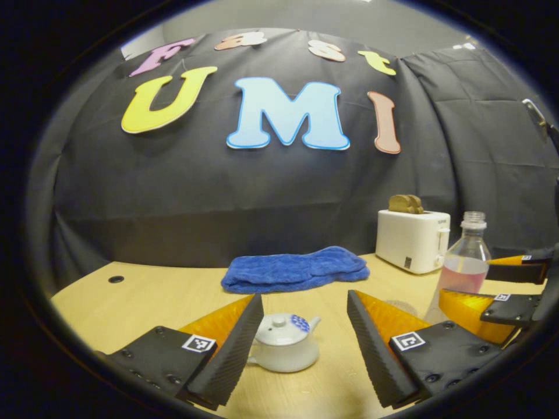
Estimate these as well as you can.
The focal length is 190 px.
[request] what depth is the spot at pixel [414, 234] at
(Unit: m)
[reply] Roughly 0.35 metres from the viewpoint.
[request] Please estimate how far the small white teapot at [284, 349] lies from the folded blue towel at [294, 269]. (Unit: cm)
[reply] About 29 centimetres.
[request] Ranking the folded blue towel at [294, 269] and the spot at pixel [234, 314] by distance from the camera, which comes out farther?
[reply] The folded blue towel at [294, 269], it's more distant.
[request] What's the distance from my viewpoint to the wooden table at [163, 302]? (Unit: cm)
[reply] 28 centimetres or so.
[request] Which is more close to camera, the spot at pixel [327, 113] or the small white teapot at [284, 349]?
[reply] It's the small white teapot at [284, 349].
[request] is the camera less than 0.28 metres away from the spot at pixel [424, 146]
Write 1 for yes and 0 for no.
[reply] 0
